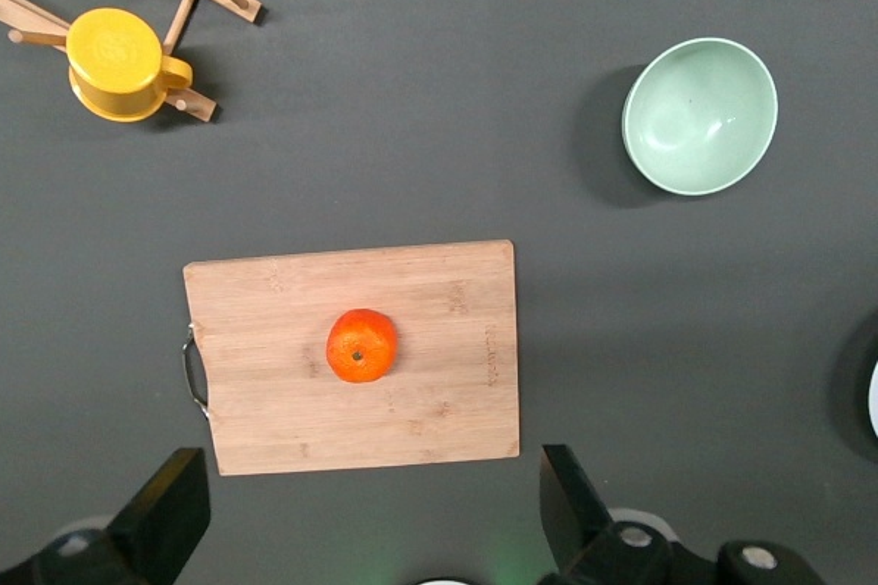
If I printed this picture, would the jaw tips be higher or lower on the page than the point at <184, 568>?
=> higher
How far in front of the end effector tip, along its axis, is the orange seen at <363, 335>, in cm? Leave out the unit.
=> 36.4
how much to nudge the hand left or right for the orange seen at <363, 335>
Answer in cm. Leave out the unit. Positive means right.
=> -3.5
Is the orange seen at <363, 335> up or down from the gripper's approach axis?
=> down
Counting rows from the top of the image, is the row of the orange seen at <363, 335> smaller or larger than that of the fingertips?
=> smaller
